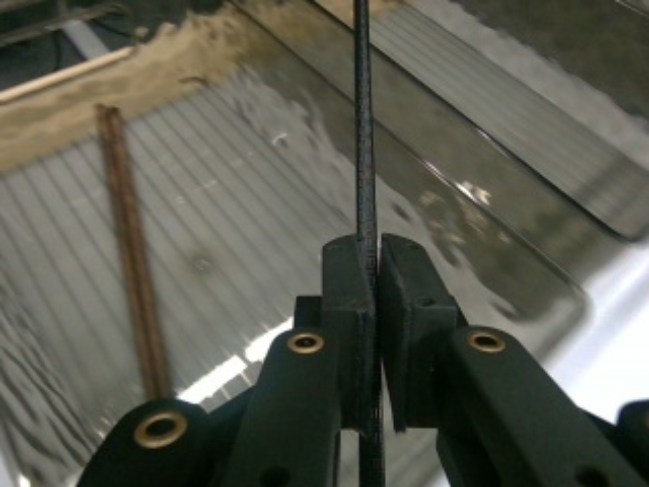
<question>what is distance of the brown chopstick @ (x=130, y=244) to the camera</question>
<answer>The camera is separated from the brown chopstick @ (x=130, y=244) by 22.3 centimeters.</answer>
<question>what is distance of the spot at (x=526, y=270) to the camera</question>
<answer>The camera is separated from the spot at (x=526, y=270) by 15.2 centimeters.</answer>
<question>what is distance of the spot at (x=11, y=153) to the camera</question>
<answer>The camera is separated from the spot at (x=11, y=153) by 24.2 centimeters.</answer>
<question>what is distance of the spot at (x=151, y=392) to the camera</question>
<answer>The camera is separated from the spot at (x=151, y=392) by 18.6 centimeters.</answer>
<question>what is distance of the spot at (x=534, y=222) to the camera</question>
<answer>The camera is separated from the spot at (x=534, y=222) by 17.7 centimeters.</answer>
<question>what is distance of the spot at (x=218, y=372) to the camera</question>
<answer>The camera is separated from the spot at (x=218, y=372) by 19.3 centimeters.</answer>
